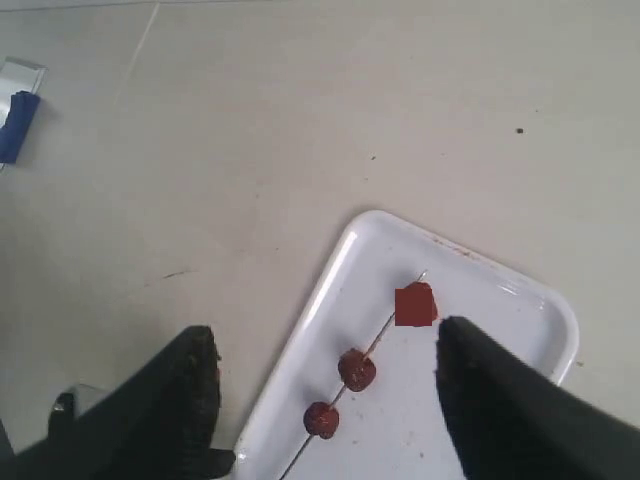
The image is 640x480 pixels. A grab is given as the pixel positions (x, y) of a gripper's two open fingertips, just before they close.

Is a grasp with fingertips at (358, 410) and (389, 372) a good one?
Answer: No

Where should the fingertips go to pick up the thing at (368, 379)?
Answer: [[323, 382], [397, 358]]

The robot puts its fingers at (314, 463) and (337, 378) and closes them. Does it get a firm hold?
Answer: Yes

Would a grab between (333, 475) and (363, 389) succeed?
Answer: No

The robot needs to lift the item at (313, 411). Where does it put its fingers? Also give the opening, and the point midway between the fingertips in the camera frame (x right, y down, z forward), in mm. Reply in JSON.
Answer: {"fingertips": [[317, 448], [332, 391]], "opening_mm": 42, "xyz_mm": [5, 152, 376]}

